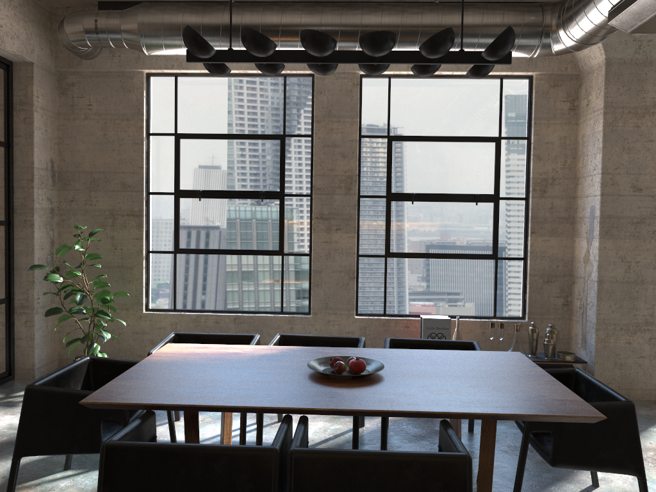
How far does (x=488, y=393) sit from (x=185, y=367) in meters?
1.69

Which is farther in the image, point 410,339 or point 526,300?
point 526,300

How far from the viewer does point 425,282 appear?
19.6 feet

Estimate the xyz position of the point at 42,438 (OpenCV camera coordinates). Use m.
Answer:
(-1.48, 1.00, 2.94)

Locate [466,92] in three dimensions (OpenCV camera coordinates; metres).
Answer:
(1.44, -1.59, 5.88)

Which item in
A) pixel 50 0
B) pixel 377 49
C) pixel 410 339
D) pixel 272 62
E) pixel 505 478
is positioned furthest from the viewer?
pixel 50 0

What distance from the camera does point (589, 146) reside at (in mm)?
5501

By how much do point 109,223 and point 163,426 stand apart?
251 centimetres

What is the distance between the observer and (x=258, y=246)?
603 cm

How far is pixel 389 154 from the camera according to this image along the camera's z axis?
5932 millimetres

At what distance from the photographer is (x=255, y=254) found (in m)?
6.02

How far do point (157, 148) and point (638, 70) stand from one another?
4749 mm

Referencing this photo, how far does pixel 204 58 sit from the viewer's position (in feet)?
10.4

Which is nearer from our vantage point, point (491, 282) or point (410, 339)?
point (410, 339)

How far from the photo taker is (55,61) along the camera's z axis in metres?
5.90

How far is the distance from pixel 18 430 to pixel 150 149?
368cm

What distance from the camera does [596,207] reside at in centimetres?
532

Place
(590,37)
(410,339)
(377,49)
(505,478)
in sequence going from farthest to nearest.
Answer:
1. (590,37)
2. (410,339)
3. (505,478)
4. (377,49)

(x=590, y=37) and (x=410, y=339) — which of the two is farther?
(x=590, y=37)

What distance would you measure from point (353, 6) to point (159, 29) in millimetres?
1787

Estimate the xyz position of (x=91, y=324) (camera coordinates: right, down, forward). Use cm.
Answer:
(-252, 84, 606)

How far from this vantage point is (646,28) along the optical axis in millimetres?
4114

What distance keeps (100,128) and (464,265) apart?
4.08 metres
